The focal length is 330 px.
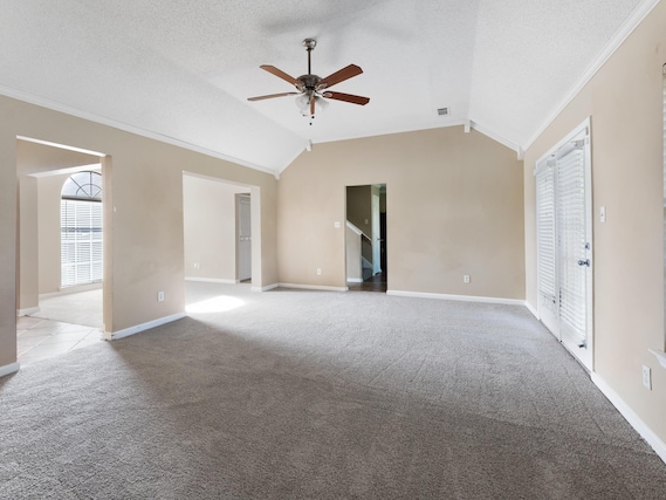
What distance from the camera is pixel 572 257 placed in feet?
10.4

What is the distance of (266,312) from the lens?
4.93 m

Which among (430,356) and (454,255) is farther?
(454,255)

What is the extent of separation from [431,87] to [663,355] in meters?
3.57

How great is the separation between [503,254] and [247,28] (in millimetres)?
4722

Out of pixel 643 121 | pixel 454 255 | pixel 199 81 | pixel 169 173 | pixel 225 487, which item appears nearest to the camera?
pixel 225 487

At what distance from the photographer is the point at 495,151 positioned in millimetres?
5311

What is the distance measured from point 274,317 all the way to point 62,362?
2.30m

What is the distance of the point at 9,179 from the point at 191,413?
2642mm

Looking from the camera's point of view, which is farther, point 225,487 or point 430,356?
point 430,356

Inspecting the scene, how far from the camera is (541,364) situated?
116 inches

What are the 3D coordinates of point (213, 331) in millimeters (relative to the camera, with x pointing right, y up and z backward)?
(-1452, -995, -3986)

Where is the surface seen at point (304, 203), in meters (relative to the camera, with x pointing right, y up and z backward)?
(-0.58, 0.96, -6.74)

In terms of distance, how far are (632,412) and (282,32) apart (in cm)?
380

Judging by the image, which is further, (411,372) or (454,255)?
(454,255)

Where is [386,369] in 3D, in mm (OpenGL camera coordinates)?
(469, -1039, -2864)

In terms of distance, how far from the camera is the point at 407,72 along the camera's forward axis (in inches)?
146

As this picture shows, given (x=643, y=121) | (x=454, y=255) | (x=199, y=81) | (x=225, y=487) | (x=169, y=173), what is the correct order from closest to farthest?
(x=225, y=487), (x=643, y=121), (x=199, y=81), (x=169, y=173), (x=454, y=255)

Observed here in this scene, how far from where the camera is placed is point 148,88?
3.52m

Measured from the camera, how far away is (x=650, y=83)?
1.82 metres

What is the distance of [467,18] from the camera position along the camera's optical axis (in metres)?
2.72

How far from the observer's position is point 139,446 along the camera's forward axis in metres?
1.84

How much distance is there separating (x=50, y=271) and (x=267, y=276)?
4.09 m
